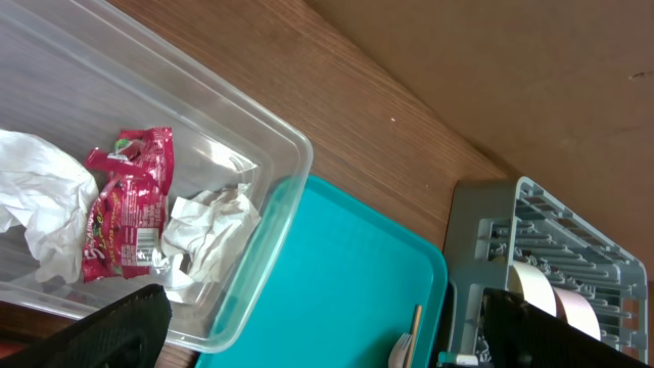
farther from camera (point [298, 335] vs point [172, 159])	point [298, 335]
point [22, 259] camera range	26.1 cm
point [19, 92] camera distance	27.5 cm
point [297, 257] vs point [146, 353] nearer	point [146, 353]
